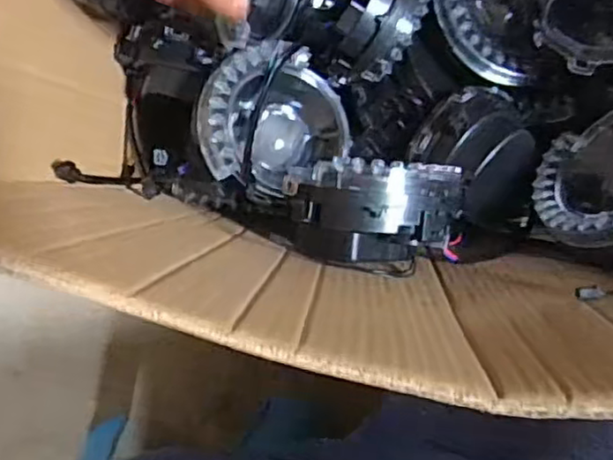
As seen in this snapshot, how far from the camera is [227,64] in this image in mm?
471

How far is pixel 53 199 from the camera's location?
0.37 metres

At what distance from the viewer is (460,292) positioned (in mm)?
388

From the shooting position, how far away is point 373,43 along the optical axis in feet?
1.56

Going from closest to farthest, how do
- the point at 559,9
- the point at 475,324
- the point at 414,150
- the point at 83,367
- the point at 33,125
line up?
the point at 475,324 → the point at 33,125 → the point at 414,150 → the point at 559,9 → the point at 83,367

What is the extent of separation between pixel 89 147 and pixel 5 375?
465 mm

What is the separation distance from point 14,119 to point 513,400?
12.13 inches

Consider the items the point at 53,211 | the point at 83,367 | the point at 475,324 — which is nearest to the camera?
the point at 475,324

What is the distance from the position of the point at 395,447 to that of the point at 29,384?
624 millimetres

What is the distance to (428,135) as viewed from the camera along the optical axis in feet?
1.52

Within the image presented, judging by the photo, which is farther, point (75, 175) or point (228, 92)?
point (228, 92)

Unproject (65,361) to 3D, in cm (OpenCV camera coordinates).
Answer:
(-29.6, 16.3, 82.3)

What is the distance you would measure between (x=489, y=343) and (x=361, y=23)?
0.27m

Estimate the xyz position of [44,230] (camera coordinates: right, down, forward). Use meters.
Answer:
(-0.134, 0.001, 0.349)

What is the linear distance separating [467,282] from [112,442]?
51.7cm

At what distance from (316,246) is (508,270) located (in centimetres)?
13.2

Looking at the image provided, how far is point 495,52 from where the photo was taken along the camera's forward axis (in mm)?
490

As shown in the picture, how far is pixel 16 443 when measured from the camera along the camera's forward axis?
0.80m

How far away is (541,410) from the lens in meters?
0.23

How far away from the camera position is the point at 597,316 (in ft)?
1.08

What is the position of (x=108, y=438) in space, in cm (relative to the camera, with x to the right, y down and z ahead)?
(-22.6, 23.9, 75.7)

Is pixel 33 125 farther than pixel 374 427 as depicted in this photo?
Yes

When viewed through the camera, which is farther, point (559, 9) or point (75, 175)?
point (559, 9)
